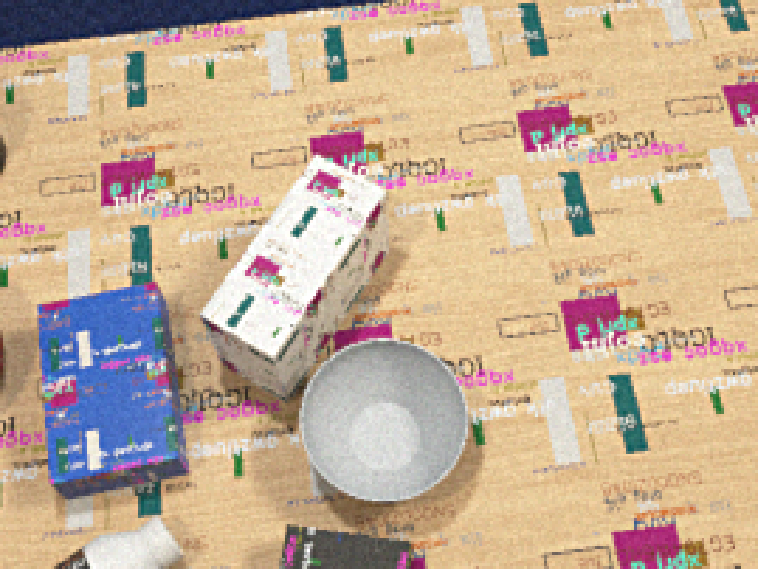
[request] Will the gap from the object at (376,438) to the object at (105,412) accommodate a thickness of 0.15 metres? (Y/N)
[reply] N
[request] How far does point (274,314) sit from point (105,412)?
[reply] ~0.13 metres
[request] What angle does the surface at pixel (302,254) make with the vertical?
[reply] ~90°
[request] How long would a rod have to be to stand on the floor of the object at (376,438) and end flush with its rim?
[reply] ~0.04 metres
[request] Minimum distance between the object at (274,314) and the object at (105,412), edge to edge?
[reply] ~0.03 metres
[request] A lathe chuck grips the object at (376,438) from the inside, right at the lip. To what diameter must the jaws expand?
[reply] ~0.10 metres
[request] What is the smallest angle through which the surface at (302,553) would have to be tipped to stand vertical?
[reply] ~90°
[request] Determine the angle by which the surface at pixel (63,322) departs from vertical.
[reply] ~90°
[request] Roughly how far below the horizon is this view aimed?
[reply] ~66°
